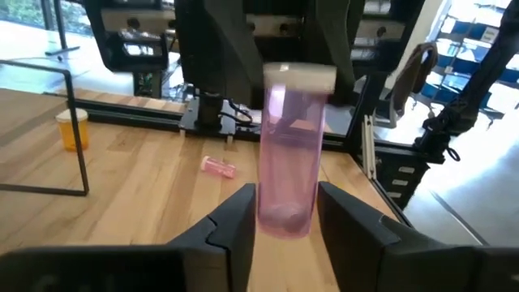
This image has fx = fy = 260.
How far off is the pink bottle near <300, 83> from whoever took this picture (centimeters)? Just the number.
8.5
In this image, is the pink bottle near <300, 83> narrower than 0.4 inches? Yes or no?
No.
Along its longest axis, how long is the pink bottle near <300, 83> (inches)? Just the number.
2.5
